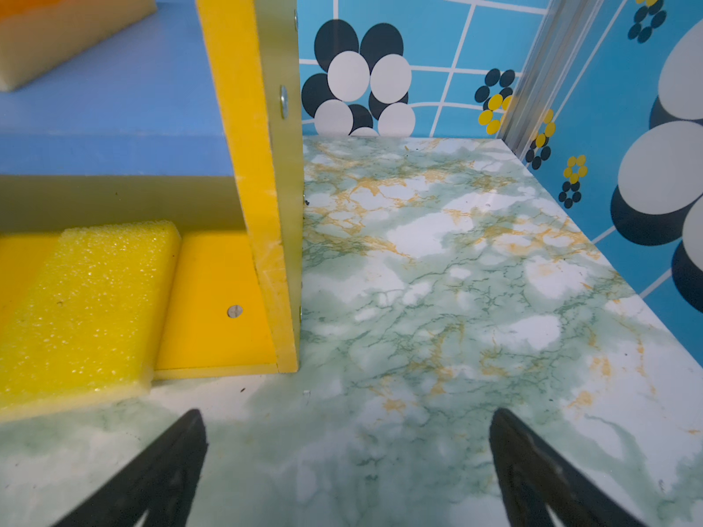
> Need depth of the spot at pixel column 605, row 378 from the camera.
The spot at pixel column 605, row 378 sits 21.4 centimetres from the camera.
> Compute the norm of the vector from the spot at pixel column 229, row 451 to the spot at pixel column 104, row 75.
The 3D distance between the spot at pixel column 229, row 451 and the spot at pixel column 104, row 75 comes to 16.7 centimetres.
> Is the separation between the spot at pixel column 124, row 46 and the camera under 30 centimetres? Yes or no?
Yes.
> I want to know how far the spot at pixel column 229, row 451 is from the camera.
Looking through the camera, the spot at pixel column 229, row 451 is about 15.6 centimetres away.
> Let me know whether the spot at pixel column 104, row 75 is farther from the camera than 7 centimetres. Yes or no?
Yes.
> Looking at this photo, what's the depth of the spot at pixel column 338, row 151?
The camera is separated from the spot at pixel column 338, row 151 by 37.5 centimetres.
